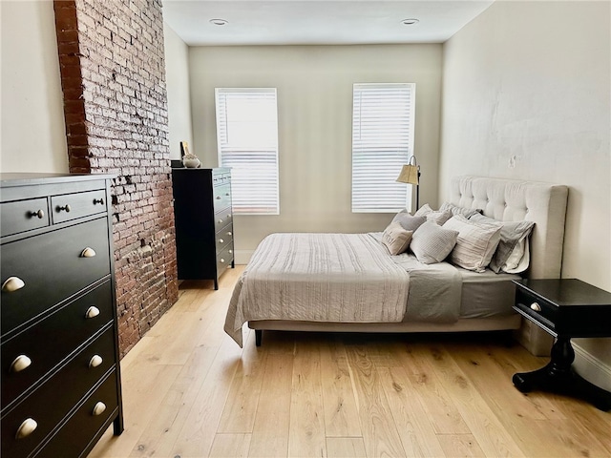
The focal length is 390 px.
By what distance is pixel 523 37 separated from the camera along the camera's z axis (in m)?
2.97

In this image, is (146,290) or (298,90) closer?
(146,290)

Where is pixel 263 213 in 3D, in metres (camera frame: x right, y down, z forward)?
(-0.54, -0.20, 5.12)

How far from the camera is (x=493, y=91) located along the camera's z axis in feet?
11.3

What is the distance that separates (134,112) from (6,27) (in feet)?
3.45

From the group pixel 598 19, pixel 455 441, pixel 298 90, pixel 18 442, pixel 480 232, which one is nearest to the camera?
pixel 18 442

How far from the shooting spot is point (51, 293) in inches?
53.4

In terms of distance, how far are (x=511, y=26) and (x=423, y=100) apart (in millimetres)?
1726

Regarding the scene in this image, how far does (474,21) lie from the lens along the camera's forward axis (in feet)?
12.7

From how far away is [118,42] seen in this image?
103 inches

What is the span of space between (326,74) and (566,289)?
363 cm

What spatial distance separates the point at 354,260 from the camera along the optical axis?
2.98m

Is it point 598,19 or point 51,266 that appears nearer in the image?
point 51,266

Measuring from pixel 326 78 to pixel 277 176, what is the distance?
1.35 m

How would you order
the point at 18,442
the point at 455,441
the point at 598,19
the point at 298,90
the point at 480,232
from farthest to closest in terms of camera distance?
1. the point at 298,90
2. the point at 480,232
3. the point at 598,19
4. the point at 455,441
5. the point at 18,442

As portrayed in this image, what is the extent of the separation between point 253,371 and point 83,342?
1154mm

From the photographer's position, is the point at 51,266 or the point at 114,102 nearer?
the point at 51,266

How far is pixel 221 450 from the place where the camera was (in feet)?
5.86

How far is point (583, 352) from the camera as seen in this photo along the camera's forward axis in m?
2.37

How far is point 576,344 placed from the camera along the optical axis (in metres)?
2.43

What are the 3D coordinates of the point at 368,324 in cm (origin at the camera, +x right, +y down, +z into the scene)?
(43, 65, 269)

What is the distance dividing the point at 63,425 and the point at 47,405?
5.6 inches

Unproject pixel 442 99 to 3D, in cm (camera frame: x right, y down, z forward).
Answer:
(167, -158, 481)
